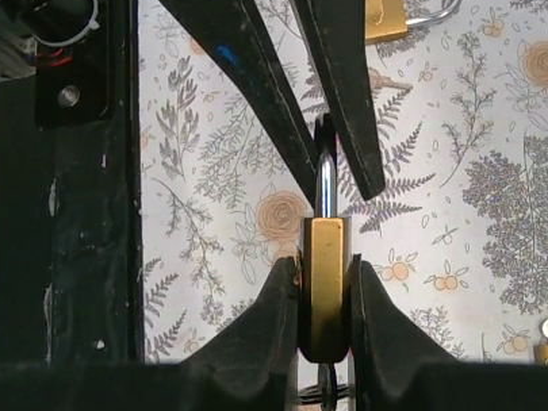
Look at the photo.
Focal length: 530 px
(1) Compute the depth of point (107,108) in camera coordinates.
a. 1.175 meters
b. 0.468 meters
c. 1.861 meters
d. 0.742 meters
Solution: b. 0.468 meters
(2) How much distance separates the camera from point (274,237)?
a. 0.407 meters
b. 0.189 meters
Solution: a. 0.407 meters
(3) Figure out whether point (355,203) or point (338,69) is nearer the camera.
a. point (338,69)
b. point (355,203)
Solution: a. point (338,69)
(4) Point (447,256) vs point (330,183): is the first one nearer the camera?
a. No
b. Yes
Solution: a. No
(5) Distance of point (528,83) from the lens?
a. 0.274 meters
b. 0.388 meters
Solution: b. 0.388 meters
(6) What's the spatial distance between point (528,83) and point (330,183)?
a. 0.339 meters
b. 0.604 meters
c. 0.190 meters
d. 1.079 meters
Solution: a. 0.339 meters
